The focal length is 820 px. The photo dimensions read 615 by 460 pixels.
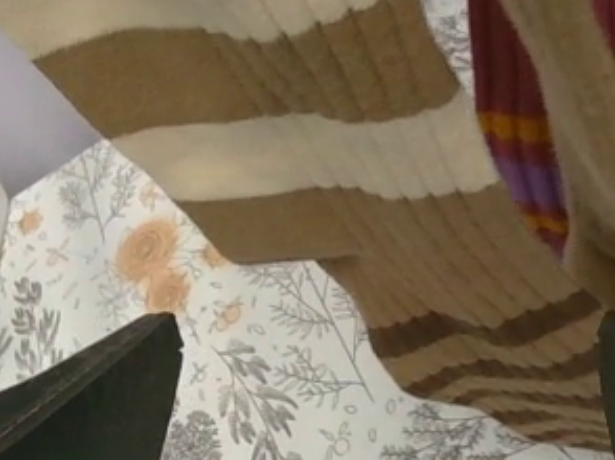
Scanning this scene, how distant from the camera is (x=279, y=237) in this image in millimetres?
185

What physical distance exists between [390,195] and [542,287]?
48mm

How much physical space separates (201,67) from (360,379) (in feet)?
0.904

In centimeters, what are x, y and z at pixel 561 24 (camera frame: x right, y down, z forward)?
(3.7, -3.0, 11.6)

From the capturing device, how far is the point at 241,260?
0.196 meters

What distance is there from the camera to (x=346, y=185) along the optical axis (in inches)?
6.30

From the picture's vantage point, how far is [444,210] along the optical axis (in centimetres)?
15.6

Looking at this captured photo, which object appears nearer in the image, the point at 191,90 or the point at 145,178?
the point at 191,90

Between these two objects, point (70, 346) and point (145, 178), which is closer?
point (70, 346)

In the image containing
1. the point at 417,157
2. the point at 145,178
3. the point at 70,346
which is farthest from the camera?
the point at 145,178

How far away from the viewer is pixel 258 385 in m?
0.421

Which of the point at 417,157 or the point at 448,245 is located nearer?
the point at 417,157

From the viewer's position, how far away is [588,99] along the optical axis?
129mm

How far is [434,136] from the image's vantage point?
0.446 feet

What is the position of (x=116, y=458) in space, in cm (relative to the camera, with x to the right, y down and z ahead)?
(-2.7, 3.2, 11.9)

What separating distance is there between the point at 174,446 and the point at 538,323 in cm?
28.1

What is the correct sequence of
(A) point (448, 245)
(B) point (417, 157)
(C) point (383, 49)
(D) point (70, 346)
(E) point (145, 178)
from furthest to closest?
(E) point (145, 178), (D) point (70, 346), (A) point (448, 245), (B) point (417, 157), (C) point (383, 49)

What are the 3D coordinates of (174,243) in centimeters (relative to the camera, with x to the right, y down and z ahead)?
(-7.8, 0.8, 50.4)

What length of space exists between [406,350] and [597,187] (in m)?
0.086

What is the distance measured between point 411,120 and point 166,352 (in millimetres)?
57

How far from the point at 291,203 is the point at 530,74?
0.122 meters

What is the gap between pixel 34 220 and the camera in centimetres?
58.3

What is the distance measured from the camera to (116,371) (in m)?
0.119
